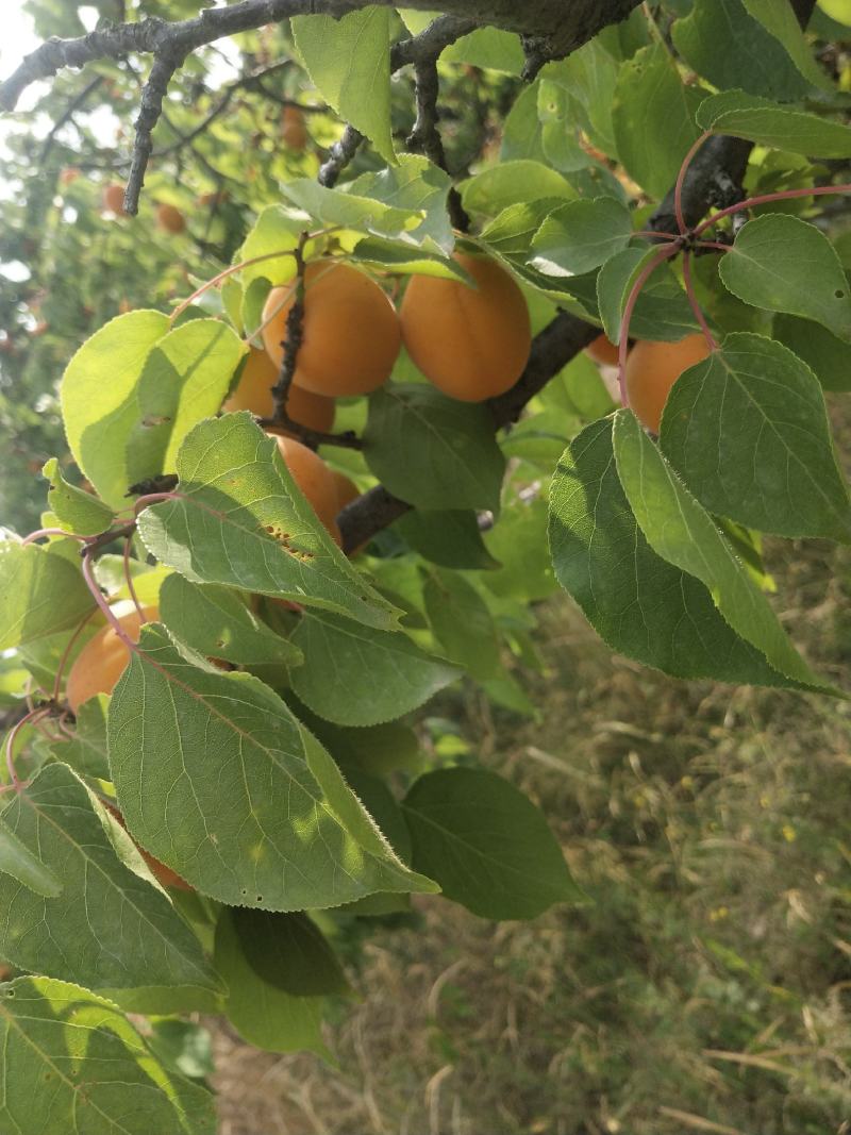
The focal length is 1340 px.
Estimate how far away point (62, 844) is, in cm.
33.7
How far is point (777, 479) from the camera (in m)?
0.34
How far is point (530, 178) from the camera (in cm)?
42.3
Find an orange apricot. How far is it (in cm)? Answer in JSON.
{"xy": [468, 331], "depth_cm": 39.9}
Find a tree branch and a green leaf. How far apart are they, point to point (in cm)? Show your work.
Tree branch: pixel (503, 413), depth ~ 45.0 cm
Green leaf: pixel (238, 793), depth ~ 32.7 cm
Gap across the image ~ 12.9 cm
Depth gap = 45.0 - 32.7 = 12.3 cm
Distance = sqrt(gap across the image**2 + depth gap**2) = sqrt(12.9**2 + 12.3**2) = 17.8 cm
